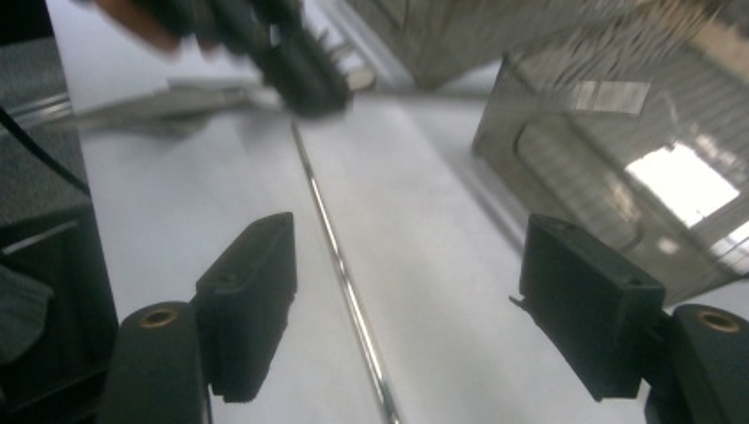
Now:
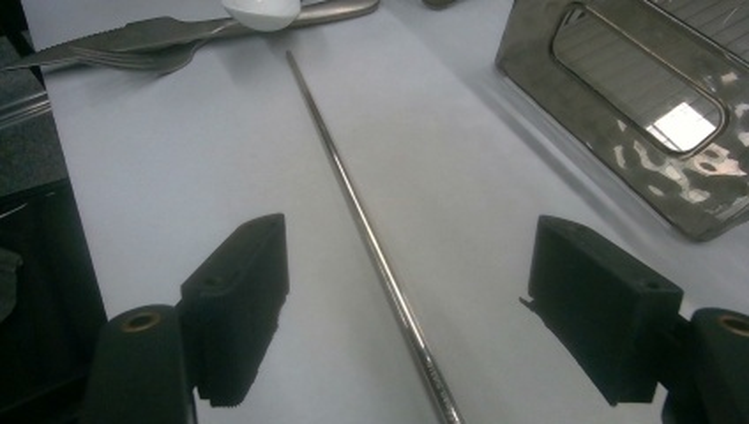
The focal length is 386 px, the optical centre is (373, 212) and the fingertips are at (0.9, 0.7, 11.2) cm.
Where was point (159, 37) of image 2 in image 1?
[180, 104]
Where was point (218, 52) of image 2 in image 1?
[231, 121]
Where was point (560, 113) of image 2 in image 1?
[525, 194]
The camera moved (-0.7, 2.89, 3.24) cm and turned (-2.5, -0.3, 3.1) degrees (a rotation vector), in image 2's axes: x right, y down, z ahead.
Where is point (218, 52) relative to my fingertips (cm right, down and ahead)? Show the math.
Same point in image 1: (231, 121)
Lens distortion: small
Without the rotation = (231, 121) rotated by (2.5, 0.3, -3.1) degrees = (227, 111)
Shift in y = 111 - 52 = 59 px
Pixels from centre = 111 - 212 = -101 px
Depth = (focal length × move down - pixels from centre × move ahead) / shift = (386 × 2.89 - (-101) × 3.24) / 59 = (1115.54 - (-327.24)) / 59 = 1442.78 / 59 = 24.5 cm
Right of the camera ≈ -10.0 cm
Down from the camera ≈ -10.3 cm
Offset = (right, down, depth) - fingertips = (-10.0, -10.3, 24.5) - (0.9, 0.7, 11.2) = (-10.9, -11.0, 13.3) cm
Between the fingers? no
